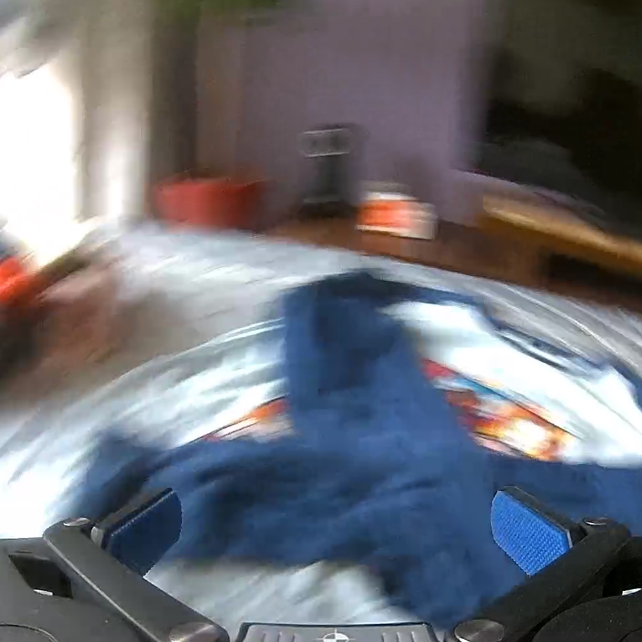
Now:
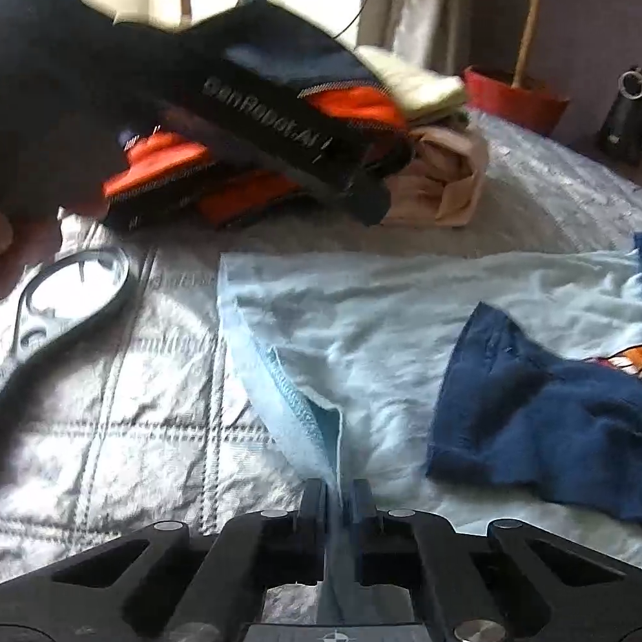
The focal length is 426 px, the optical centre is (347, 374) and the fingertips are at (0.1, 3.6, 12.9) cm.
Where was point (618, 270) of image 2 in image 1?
[242, 344]
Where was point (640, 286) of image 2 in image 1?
[279, 346]
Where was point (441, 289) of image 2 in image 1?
[79, 419]
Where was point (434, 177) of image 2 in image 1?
[70, 323]
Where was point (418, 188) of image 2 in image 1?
[61, 336]
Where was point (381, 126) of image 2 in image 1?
[12, 296]
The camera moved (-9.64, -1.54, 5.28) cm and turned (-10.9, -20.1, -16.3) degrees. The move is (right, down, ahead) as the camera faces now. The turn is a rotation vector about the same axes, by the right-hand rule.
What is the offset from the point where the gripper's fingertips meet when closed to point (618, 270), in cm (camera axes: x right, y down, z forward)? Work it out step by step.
In image 1: (242, 344)
Lens distortion: too large to triangulate
Depth ≈ 25.8 cm
Right of the camera ≈ 19.7 cm
Down from the camera ≈ -7.6 cm
From the fingertips = (right, down, depth) − fingertips = (19.7, -7.6, 25.8) − (0.1, 3.6, 12.9) = (19.6, -11.2, 12.9) cm
Between the fingers? no
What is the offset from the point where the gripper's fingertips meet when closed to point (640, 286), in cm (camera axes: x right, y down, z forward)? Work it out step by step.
In image 1: (279, 346)
Lens distortion: too large to triangulate
Depth ≈ 24.2 cm
Right of the camera ≈ 20.5 cm
Down from the camera ≈ -6.2 cm
From the fingertips = (right, down, depth) − fingertips = (20.5, -6.2, 24.2) − (0.1, 3.6, 12.9) = (20.4, -9.8, 11.3) cm
Between the fingers? no
